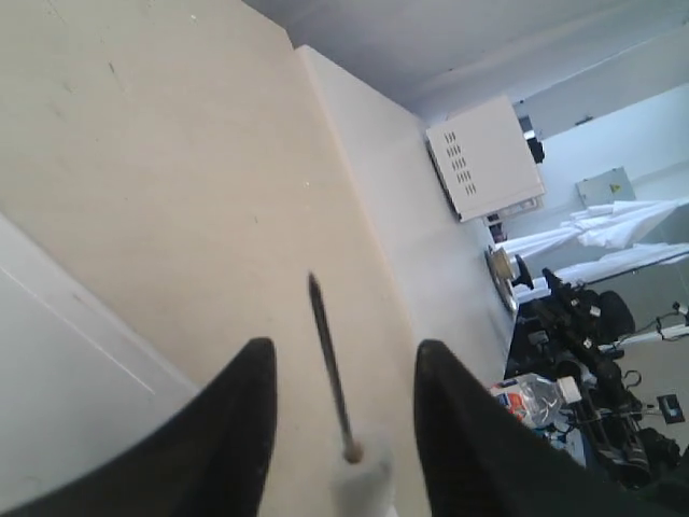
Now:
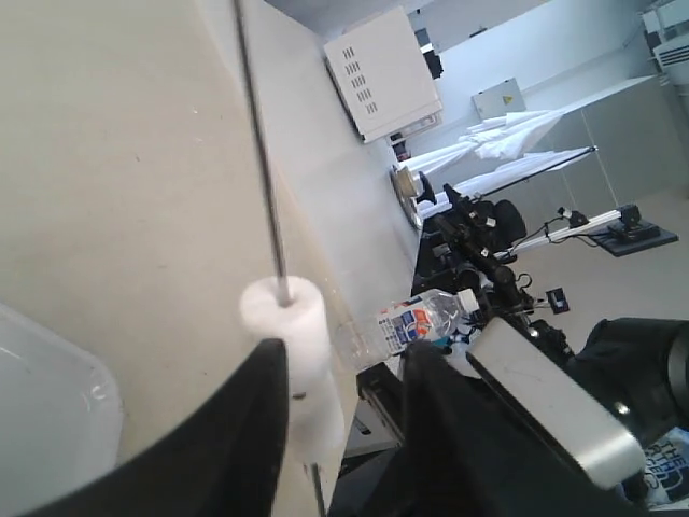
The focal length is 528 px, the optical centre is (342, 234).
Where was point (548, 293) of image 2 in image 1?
[659, 399]
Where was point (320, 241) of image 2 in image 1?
[413, 314]
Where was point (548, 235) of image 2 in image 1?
[660, 331]
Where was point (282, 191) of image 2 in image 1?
[380, 261]
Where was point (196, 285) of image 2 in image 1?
[298, 342]
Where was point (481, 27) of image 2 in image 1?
[587, 116]
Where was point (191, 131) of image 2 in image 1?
[304, 201]
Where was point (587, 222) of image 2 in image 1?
out of view
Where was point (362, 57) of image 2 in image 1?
[463, 142]
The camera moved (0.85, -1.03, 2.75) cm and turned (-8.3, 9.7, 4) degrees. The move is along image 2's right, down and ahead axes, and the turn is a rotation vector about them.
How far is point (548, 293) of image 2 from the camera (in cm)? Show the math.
Match in image 1: (659, 399)
Lens distortion: small
With the camera's turn undone = (659, 399) rotated by (8.3, -9.7, -4) degrees = (547, 292)
Parallax in x = 547 - 548 = -1 px, too small to triangulate
Depth ≈ 518.6 cm
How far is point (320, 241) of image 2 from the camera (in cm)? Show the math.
Match in image 1: (413, 314)
Lens distortion: small
With the camera's turn undone = (413, 314) rotated by (8.3, -9.7, -4) degrees = (325, 234)
Parallax in y = 234 - 241 = -7 px, too small to triangulate
Depth ≈ 85.3 cm
